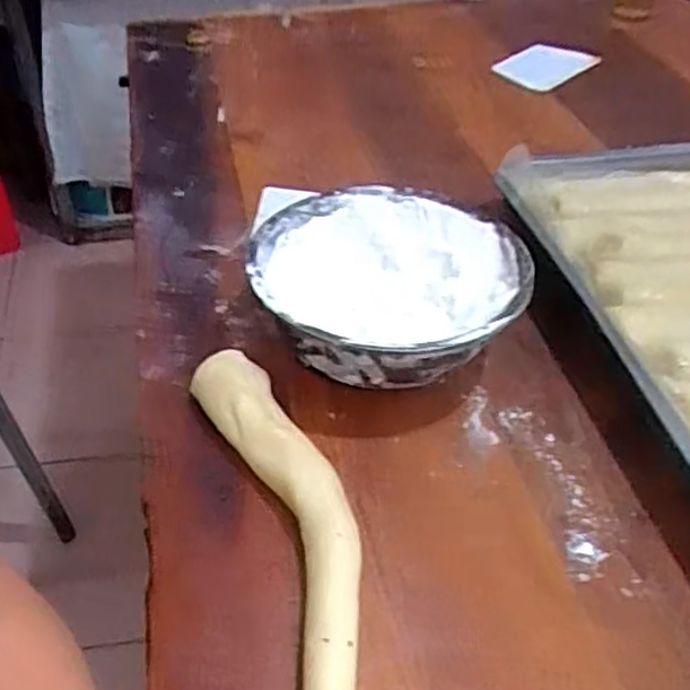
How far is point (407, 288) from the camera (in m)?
0.564
